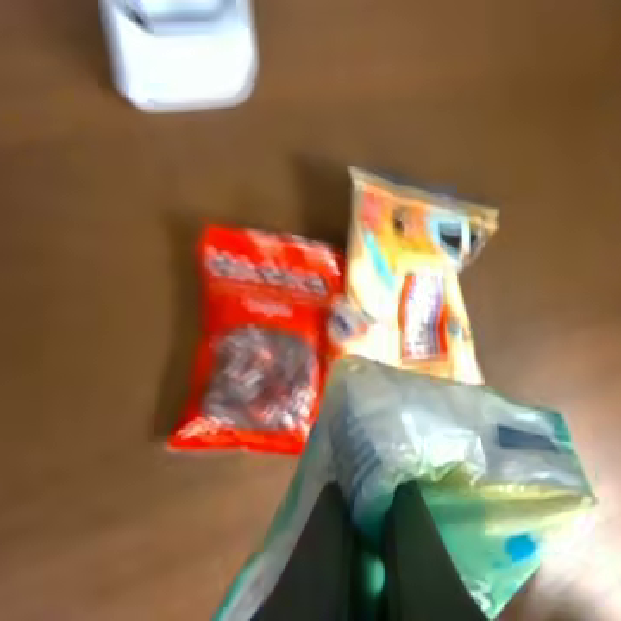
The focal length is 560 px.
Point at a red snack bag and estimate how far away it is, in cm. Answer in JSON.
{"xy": [273, 282], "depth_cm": 42.3}
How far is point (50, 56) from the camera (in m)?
0.408
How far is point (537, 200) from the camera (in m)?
0.586
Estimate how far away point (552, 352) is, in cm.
57.3
